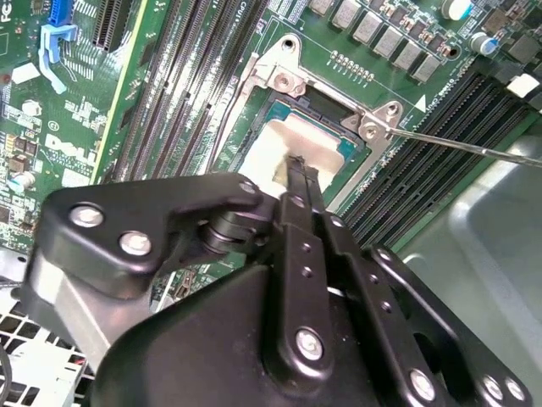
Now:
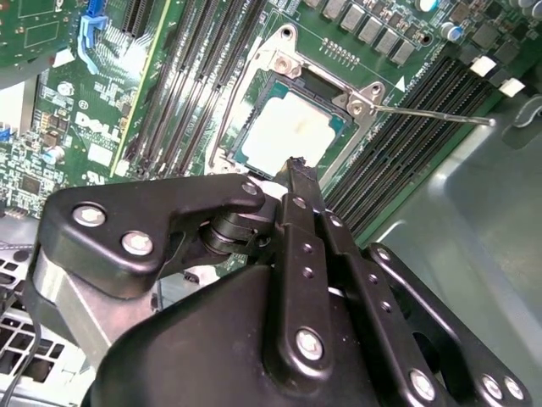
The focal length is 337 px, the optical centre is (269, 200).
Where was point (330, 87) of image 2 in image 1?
[339, 107]
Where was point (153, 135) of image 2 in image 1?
[135, 160]
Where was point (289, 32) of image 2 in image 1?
[291, 44]
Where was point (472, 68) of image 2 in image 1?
[509, 87]
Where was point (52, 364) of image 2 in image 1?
out of view
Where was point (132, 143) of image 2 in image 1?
[109, 171]
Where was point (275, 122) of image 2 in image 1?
[275, 147]
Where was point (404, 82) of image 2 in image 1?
[425, 102]
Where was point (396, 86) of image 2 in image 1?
[416, 105]
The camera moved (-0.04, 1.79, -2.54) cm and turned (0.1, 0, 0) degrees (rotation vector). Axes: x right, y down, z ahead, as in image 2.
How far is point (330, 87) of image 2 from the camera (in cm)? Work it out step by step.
In image 1: (339, 107)
Lens distortion: small
Corrected for the turn = (339, 107) rotated by (-0.1, 0, 0) degrees = (339, 108)
Shift in y = 108 − 87 = 21 px
Pixels from centre = 108 − 200 = -92 px
Depth = (focal length × move down − pixels from centre × move ahead) ÷ shift = (337 × 1.79 − (-92) × (-2.54)) ÷ 21 = (603.23 − 233.68) ÷ 21 = 369.55 ÷ 21 = 17.6 cm
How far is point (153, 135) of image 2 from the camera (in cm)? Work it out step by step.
In image 1: (135, 160)
Lens distortion: small
Corrected for the turn = (135, 160) rotated by (-0.1, 0, 0) degrees = (135, 161)
Shift in y = 161 − 135 = 26 px
Pixels from centre = 161 − 200 = -39 px
Depth = (focal length × move down − pixels from centre × move ahead) ÷ shift = (337 × 1.79 − (-39) × (-2.54)) ÷ 26 = (603.23 − 99.06) ÷ 26 = 504.17 ÷ 26 = 19.4 cm
